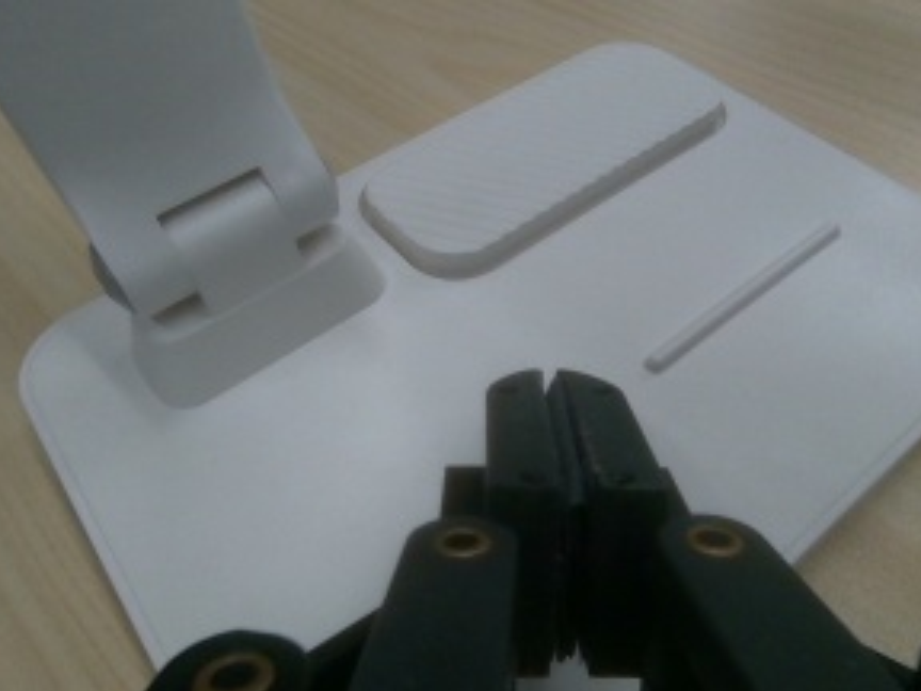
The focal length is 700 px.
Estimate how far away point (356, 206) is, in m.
0.152
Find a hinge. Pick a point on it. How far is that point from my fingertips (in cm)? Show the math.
Where the fingertips would meet: pixel (540, 424), depth: about 11.2 cm
Hinge: pixel (231, 267), depth: about 11.5 cm
Ahead = object depth - fingertip depth = 11.5 - 11.2 = 0.3 cm
Right of the fingertips: about -5.1 cm
Down from the fingertips: about -2.6 cm
Straight-line distance = sqrt(ahead^2 + right^2 + down^2) = sqrt(0.3^2 + (-5.1)^2 + (-2.6)^2) = 5.7 cm
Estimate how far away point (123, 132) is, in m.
0.101
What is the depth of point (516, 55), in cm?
22.0
